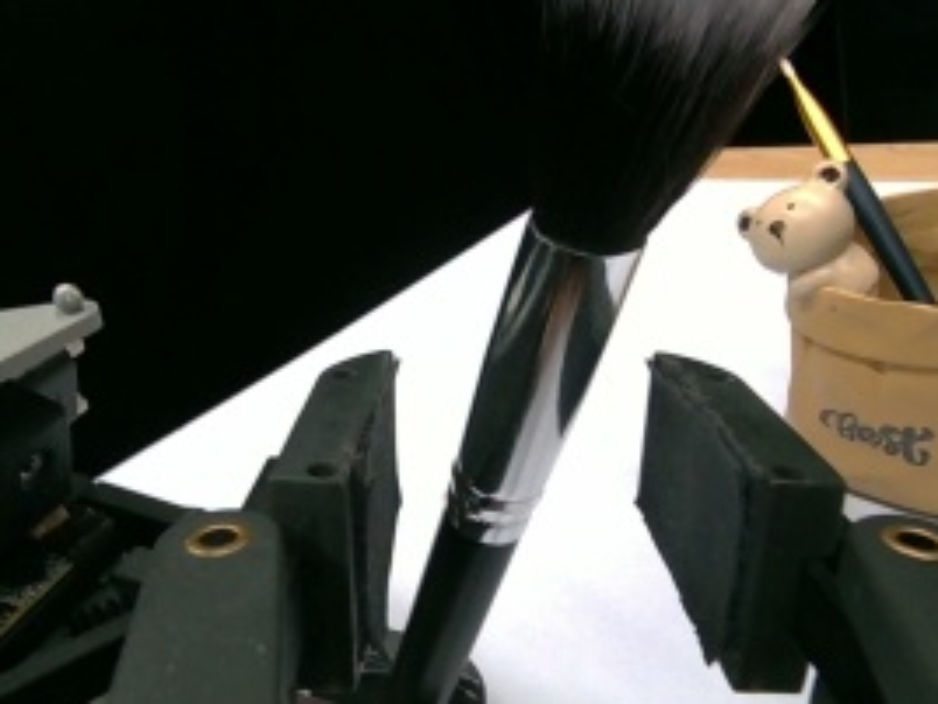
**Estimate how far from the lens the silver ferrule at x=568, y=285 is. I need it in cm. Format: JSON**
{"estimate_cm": 8.3}

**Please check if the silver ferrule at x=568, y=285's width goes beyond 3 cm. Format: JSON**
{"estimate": false}

